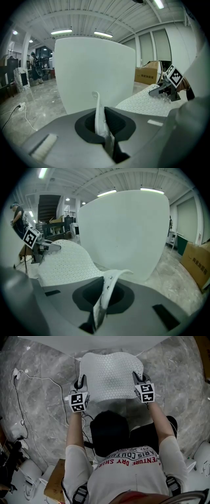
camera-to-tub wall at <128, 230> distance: 240 mm
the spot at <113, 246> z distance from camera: 327 mm
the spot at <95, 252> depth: 447 mm
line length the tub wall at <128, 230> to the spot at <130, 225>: 28 mm
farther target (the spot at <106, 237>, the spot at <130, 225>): the spot at <106, 237>
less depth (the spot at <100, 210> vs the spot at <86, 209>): the spot at <100, 210>
